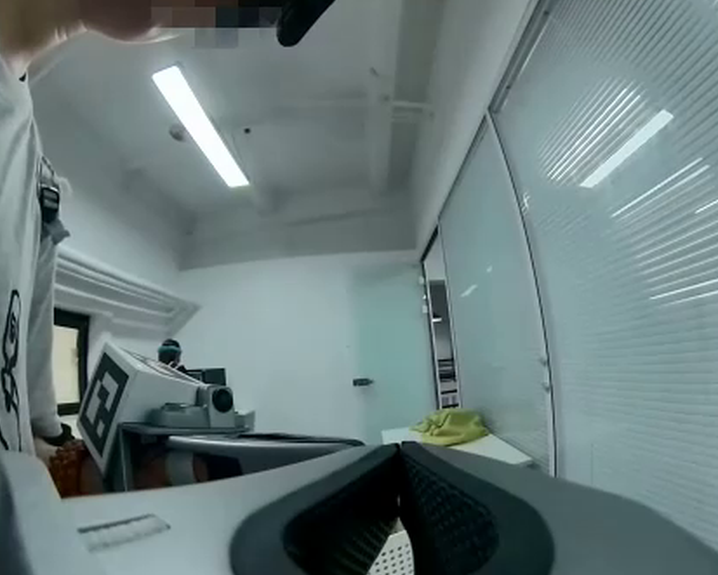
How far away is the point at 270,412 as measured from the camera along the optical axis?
288.4 cm

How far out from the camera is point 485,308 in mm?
1336

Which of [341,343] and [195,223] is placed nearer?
[341,343]

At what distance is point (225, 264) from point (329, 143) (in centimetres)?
199.5

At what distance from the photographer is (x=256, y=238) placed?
3451mm

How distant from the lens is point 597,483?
1.542ft

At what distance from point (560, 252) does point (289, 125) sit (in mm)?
2711

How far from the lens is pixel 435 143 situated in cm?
203.8

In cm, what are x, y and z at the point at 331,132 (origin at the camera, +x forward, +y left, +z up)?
(262.2, 32.8, 161.6)

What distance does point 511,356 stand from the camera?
106.0 centimetres

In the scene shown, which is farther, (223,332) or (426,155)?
(223,332)

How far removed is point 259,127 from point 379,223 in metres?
1.74

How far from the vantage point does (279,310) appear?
317.7cm

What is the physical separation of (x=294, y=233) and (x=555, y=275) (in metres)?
3.12

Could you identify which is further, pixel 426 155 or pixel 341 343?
pixel 341 343

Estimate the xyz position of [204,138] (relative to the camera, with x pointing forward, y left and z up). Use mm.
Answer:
(1697, 1124, 1070)

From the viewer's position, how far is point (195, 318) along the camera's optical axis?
3257 mm

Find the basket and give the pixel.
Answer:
(395, 570)
